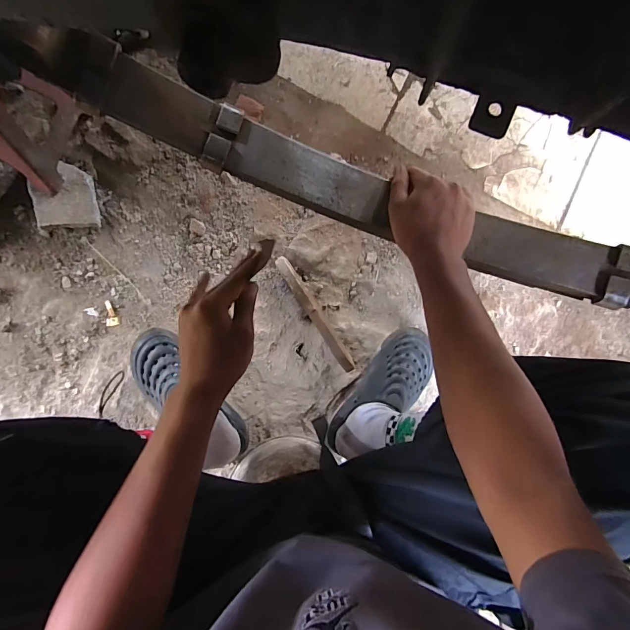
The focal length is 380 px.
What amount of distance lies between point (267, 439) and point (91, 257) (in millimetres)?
464

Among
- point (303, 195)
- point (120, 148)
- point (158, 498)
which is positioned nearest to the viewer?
point (158, 498)

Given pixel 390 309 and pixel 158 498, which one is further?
pixel 390 309

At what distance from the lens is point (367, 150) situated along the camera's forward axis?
0.726m

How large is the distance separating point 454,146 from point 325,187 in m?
0.406

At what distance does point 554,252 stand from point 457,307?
0.563ft

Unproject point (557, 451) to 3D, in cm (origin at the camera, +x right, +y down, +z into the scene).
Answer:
(21.1, 11.9, 33.3)

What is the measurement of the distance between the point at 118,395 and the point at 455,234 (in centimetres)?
62.1

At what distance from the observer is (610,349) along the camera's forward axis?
791mm

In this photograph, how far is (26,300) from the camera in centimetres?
68.8

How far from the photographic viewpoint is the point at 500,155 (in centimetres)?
75.8

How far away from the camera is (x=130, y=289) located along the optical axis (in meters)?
0.702

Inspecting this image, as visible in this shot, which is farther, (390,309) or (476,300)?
(390,309)

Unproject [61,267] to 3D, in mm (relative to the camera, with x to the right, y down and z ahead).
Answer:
(-459, -87, 694)

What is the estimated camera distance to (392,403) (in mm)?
644

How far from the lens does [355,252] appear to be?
0.721m

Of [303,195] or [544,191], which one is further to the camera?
[544,191]

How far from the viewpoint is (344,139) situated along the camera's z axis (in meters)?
0.724

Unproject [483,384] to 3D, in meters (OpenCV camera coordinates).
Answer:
(0.161, 0.066, 0.366)

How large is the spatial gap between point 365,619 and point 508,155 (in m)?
0.805

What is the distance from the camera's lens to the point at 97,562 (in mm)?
313

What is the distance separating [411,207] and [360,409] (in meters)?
0.355

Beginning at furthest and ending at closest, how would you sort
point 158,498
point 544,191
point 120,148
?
point 544,191, point 120,148, point 158,498
